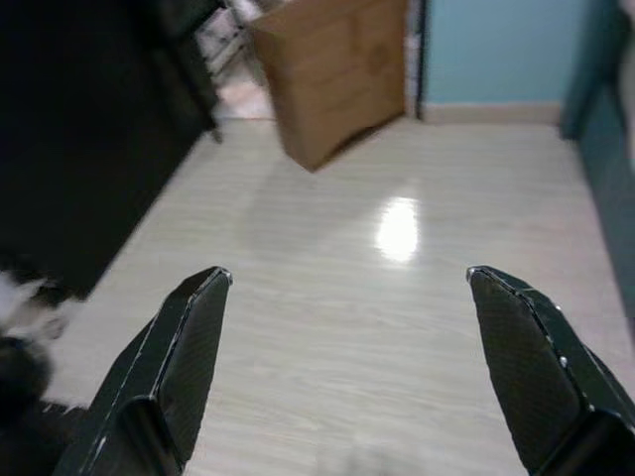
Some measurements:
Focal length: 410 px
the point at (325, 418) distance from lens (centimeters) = 79.6
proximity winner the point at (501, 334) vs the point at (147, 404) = point at (147, 404)
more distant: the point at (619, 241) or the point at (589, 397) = point at (619, 241)
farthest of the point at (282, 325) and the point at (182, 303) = point at (282, 325)
